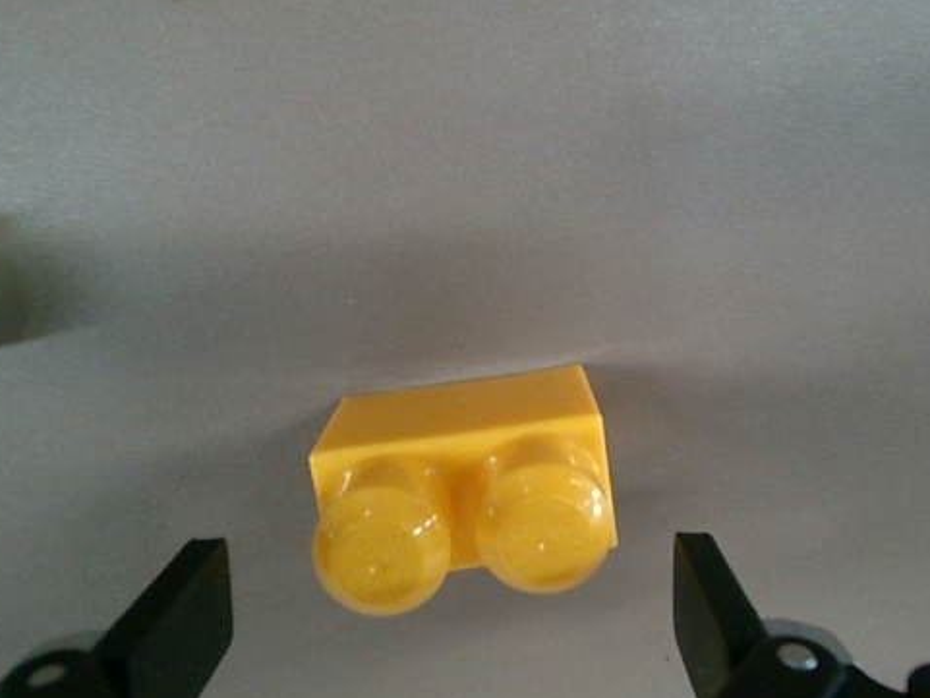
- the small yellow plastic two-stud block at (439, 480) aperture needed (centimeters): 5.9
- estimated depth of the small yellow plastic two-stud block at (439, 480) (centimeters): 15.7
